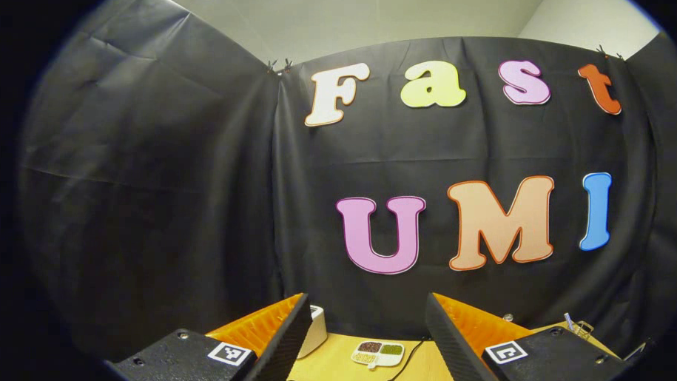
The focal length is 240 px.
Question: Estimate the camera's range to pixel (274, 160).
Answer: That's 969 mm.

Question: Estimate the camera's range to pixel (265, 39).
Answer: That's 1672 mm.

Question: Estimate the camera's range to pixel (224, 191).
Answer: That's 725 mm.

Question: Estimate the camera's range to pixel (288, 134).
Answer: That's 940 mm.

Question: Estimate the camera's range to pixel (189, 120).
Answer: That's 590 mm.

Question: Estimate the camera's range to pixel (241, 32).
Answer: That's 1506 mm.

